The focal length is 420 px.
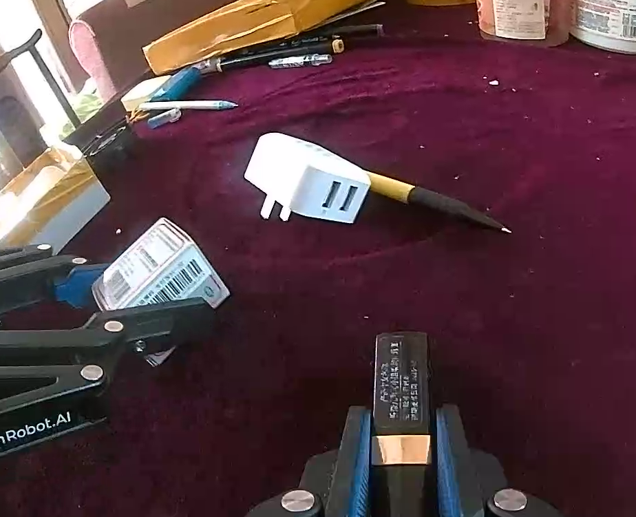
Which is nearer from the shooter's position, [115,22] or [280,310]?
[280,310]

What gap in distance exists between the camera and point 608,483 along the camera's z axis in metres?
0.088

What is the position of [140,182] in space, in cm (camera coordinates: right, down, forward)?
(-13.8, -6.1, 30.2)

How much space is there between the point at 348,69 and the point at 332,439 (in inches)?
11.50

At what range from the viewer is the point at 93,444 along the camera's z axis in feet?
0.511

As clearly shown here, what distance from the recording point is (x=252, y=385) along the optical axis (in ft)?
0.497

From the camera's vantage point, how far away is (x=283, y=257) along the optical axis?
19.3cm

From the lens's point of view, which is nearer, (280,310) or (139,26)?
(280,310)

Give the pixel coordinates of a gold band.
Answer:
(403, 450)

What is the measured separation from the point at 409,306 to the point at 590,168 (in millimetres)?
121

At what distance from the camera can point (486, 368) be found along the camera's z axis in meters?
0.127

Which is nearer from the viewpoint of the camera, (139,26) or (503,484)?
(503,484)

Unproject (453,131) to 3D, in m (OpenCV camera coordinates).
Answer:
(0.074, -0.074, 0.224)

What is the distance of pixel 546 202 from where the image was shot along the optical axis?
0.555 feet

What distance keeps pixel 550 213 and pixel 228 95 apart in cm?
30.4

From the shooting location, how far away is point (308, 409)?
0.452 feet

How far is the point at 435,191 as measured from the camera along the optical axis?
0.193 metres

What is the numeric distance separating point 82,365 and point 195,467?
57 millimetres
